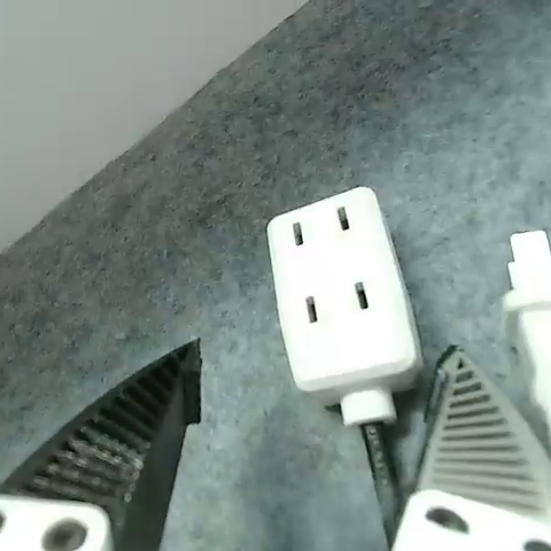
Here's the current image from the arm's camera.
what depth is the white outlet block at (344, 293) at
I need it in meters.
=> Roughly 0.113 m.
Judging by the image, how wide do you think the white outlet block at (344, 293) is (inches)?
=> It's about 1.1 in across.
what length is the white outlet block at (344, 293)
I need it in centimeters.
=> My estimate is 5.3 cm.
